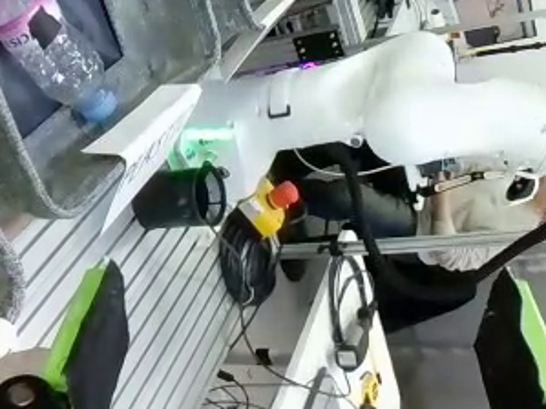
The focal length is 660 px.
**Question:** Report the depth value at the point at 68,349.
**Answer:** 11.4 cm

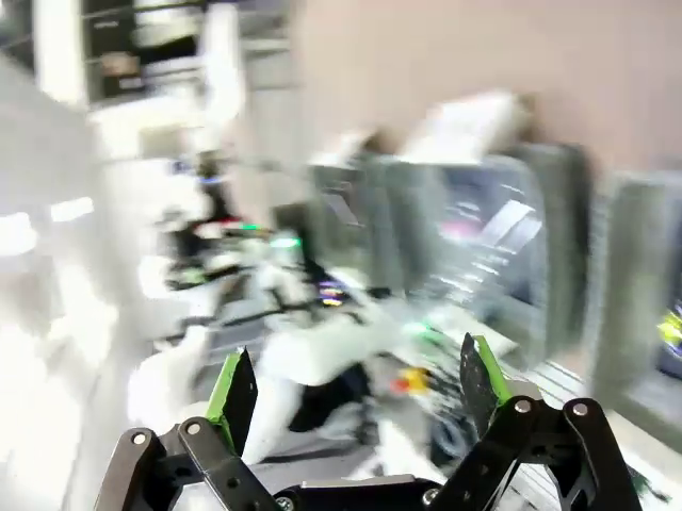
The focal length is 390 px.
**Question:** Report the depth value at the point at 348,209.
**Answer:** 82.4 cm

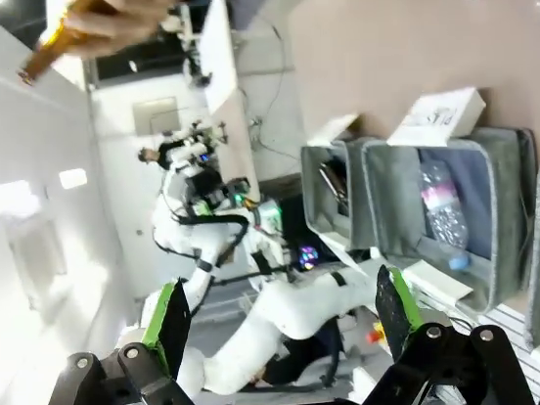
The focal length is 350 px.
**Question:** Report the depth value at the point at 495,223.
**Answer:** 34.2 cm

